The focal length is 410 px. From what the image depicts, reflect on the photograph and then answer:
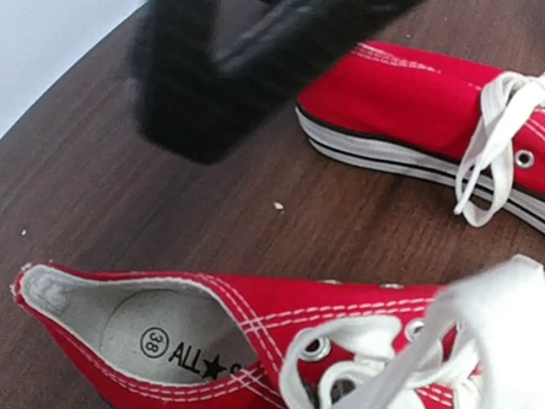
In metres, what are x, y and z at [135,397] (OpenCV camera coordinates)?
(-0.043, 0.058, 0.112)

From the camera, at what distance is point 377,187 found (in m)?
0.200

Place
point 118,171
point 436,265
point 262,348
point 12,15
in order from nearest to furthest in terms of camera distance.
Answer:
1. point 262,348
2. point 436,265
3. point 118,171
4. point 12,15

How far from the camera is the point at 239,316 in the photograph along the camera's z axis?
0.113 metres

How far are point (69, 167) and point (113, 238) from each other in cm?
8.5

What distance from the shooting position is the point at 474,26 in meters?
0.253

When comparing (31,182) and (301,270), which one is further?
(31,182)

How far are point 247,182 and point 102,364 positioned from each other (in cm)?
13.0

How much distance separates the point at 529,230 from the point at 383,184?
75 mm

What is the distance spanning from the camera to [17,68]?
0.340 meters

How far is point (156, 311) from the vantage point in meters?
0.166

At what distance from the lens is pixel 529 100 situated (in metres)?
0.131

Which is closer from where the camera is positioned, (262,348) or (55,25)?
(262,348)

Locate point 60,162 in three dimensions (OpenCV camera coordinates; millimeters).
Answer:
(-157, -29, 279)

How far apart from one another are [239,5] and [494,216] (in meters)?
0.283

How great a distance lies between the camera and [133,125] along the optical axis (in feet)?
0.910

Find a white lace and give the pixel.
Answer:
(494, 334)

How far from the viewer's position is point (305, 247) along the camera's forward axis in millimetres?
191
